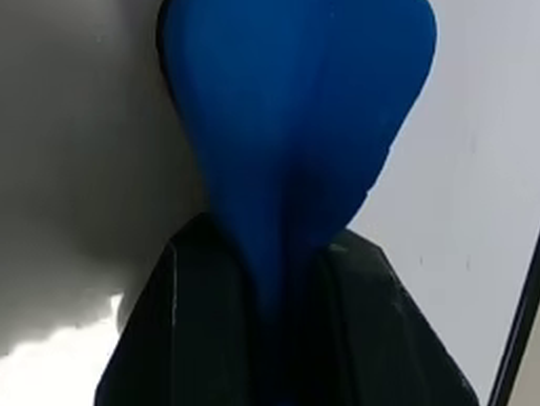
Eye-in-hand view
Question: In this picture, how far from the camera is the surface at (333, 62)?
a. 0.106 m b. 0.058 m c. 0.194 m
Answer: a

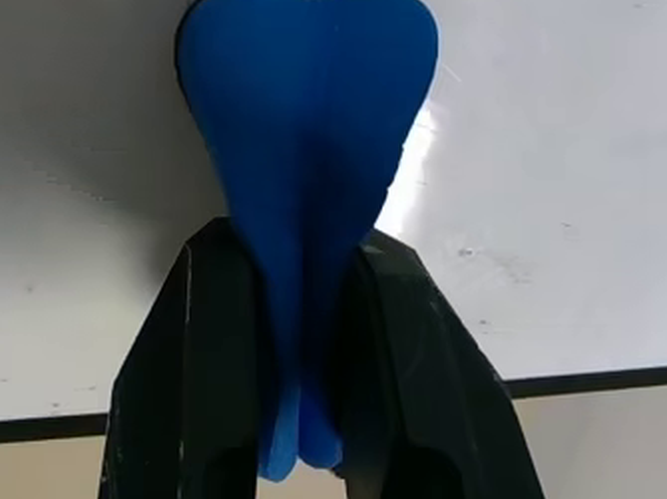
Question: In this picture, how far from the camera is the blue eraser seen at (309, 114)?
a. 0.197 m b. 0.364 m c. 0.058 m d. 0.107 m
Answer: d

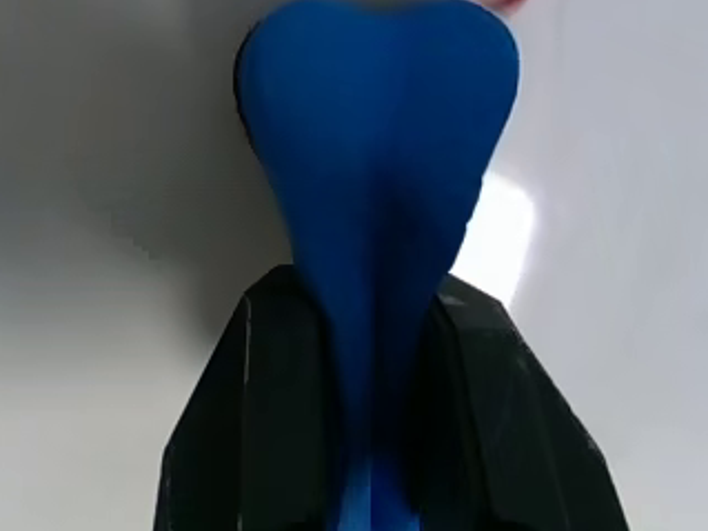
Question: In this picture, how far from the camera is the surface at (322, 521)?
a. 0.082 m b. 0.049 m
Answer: a

